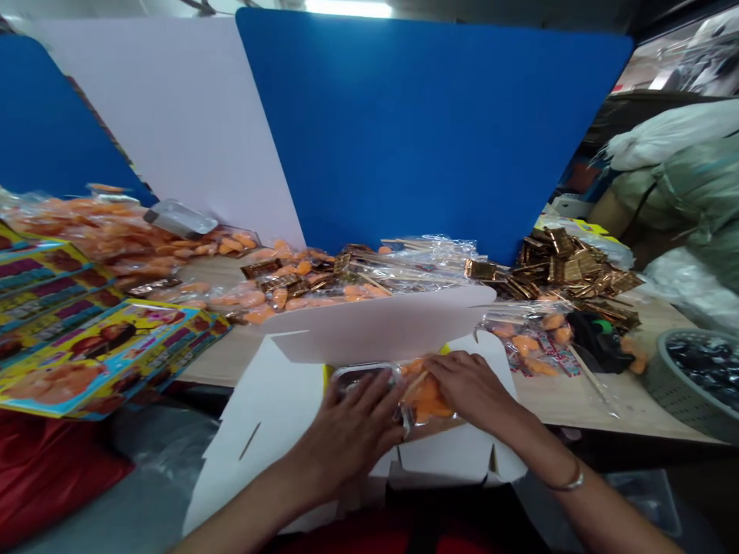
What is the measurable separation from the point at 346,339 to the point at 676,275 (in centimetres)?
115.8

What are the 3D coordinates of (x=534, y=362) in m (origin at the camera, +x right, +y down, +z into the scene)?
(0.303, 0.211, 0.399)

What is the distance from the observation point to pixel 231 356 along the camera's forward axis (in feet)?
1.64

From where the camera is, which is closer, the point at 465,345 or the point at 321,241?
the point at 465,345

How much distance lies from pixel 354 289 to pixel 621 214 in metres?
1.46

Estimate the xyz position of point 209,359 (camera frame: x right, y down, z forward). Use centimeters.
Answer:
(-27.9, 19.6, 50.0)

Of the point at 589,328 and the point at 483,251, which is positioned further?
the point at 483,251

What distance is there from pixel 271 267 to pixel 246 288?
128 mm

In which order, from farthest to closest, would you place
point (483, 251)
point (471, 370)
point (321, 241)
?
point (321, 241) > point (483, 251) > point (471, 370)

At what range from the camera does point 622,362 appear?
1.241ft

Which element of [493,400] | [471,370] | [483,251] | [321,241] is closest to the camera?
[493,400]

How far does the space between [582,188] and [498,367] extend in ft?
6.08

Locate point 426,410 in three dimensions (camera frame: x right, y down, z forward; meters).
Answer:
(0.078, 0.240, 0.321)

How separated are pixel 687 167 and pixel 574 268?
70.7cm

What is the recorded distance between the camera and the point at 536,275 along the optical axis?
539mm

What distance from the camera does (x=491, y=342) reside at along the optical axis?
1.440 feet

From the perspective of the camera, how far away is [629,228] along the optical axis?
990 mm

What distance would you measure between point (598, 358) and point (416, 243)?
51.0 cm

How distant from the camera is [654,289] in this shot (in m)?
0.51

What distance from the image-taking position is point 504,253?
614mm

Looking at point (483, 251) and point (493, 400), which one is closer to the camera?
point (493, 400)

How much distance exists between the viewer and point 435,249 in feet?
1.98

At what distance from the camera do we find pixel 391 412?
11.11 inches
